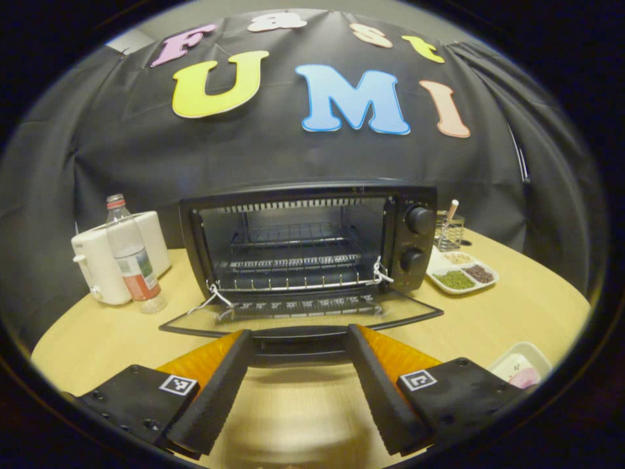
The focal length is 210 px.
For the black boxy electric oven at pixel (310, 238) versus the spot at pixel (256, 189), the deeper object is the black boxy electric oven at pixel (310, 238).
For the spot at pixel (260, 209) versus the spot at pixel (134, 161), the deeper object is the spot at pixel (134, 161).
For the spot at pixel (221, 131) versus the spot at pixel (234, 260), the deeper object is the spot at pixel (221, 131).
As the crow flies, the black boxy electric oven at pixel (310, 238) to the spot at pixel (256, 189) is 0.255 m.
